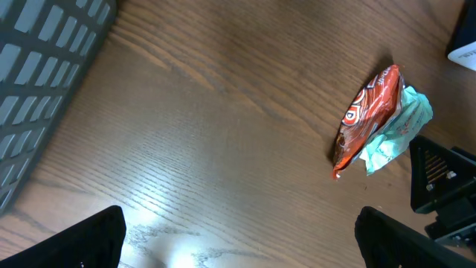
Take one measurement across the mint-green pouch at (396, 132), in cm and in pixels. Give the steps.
Actual size ~ 12.5 cm
Opposite edges: (367, 174), (423, 95)
Size in pixels = sqrt((423 - 367)**2 + (174 - 95)**2) = 97 px
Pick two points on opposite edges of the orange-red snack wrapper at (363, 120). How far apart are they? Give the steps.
Actual size ~ 4.6 cm
Opposite edges: (350, 107), (375, 131)
Size in pixels = sqrt((375 - 350)**2 + (131 - 107)**2) = 35 px
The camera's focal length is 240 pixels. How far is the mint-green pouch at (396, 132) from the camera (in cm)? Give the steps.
Distance = focal length * actual size / size in pixels = 240 * 12.5 / 97 = 30.9 cm
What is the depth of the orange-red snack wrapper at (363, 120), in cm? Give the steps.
Distance = focal length * actual size / size in pixels = 240 * 4.6 / 35 = 31.5 cm
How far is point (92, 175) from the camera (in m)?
0.302
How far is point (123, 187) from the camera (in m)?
0.308
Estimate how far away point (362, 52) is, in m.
0.330
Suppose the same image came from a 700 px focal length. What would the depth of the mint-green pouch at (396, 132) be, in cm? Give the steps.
Distance = focal length * actual size / size in pixels = 700 * 12.5 / 97 = 90.2 cm
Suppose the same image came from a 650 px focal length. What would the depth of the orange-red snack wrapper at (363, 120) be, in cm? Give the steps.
Distance = focal length * actual size / size in pixels = 650 * 4.6 / 35 = 85.4 cm
